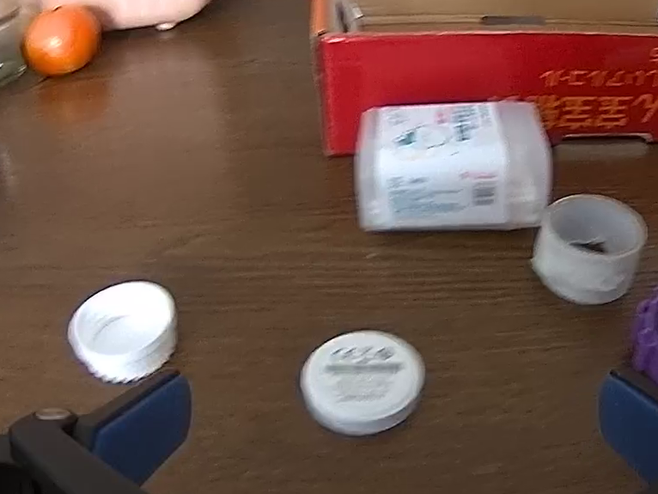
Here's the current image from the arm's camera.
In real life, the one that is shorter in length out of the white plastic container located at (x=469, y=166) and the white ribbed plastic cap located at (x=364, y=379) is the white ribbed plastic cap.
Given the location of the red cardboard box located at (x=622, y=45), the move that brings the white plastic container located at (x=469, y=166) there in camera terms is 9 centimetres to the right, 7 centimetres up and 5 centimetres forward.
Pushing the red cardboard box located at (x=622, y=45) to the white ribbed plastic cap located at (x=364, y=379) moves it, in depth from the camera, closer
